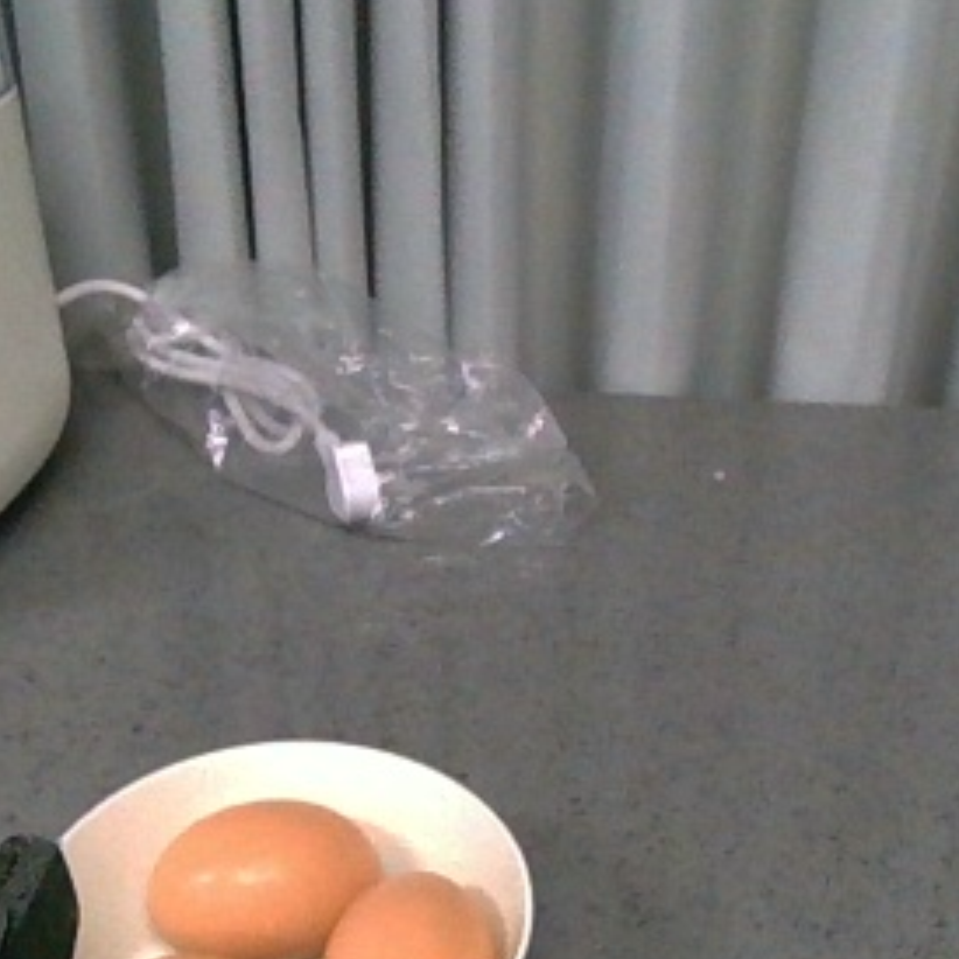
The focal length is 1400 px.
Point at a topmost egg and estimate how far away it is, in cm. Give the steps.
Location: (253, 887)
Edges: (162, 855), (349, 900)
Apparent size = √((349 - 162)² + (900 - 855)²) = 192 px
Actual size ≈ 4.9 cm
Distance = focal length × actual size / apparent size = 1400 × 4.9 / 192 = 35.7 cm
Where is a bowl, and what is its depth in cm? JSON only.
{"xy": [414, 813], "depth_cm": 36.5}
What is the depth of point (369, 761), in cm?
37.0
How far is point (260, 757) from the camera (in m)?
0.372
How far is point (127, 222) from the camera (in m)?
0.675
